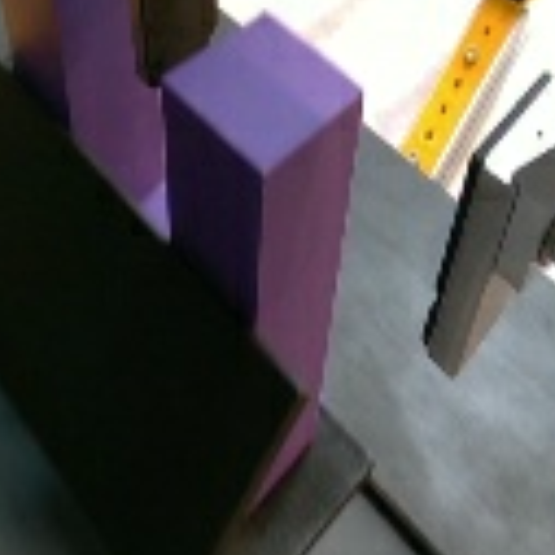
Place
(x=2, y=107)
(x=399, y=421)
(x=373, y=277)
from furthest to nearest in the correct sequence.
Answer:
(x=373, y=277), (x=399, y=421), (x=2, y=107)

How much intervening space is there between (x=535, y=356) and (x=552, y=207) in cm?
35.3

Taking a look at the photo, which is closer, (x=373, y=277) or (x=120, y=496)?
(x=120, y=496)

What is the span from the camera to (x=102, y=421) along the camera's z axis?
0.515 ft

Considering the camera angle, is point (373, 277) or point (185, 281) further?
point (373, 277)

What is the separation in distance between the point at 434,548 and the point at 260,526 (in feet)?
0.58

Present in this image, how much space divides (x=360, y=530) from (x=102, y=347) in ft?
0.61

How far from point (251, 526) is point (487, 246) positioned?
0.365ft

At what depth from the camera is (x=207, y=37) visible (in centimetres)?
16.6

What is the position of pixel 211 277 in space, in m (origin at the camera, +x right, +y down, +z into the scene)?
(-0.015, 0.000, 0.155)

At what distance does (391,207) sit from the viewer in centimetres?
48.8

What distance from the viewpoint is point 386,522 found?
355 mm

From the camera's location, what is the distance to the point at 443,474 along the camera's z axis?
14.63 inches

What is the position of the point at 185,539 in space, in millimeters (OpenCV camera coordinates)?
(-20, 42, 144)

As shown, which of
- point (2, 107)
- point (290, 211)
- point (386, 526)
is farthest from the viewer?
point (386, 526)

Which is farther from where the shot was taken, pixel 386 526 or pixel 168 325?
pixel 386 526

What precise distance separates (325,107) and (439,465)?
0.882 ft

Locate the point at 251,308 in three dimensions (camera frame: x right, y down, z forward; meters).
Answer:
(-0.006, 0.005, 0.148)

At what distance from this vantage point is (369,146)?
20.62 inches

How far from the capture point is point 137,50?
15.7 cm

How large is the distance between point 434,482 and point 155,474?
251mm

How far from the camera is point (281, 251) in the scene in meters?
0.14

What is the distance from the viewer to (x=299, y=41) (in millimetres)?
149
